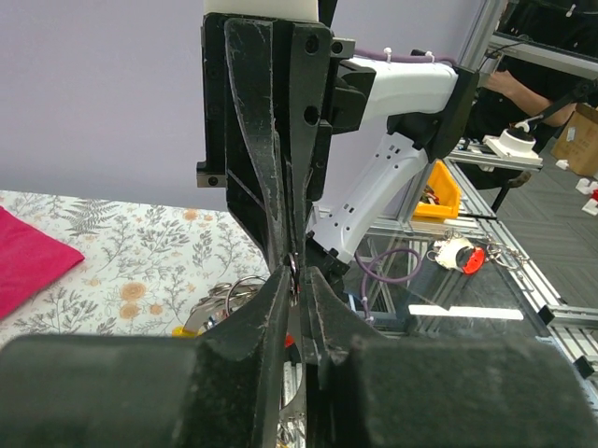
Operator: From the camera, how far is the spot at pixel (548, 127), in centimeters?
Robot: Estimated at 135.0 centimeters.
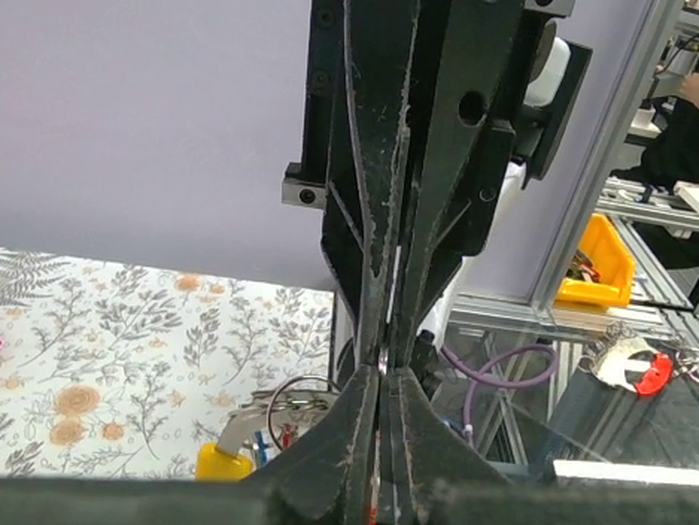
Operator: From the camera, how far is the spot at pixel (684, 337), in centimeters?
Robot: Estimated at 84.7 centimeters.
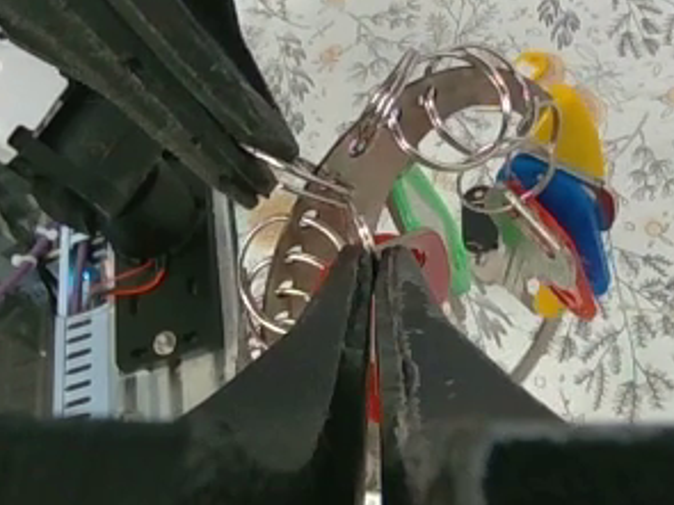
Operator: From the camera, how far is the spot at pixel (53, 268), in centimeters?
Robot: Estimated at 64.3 centimeters.
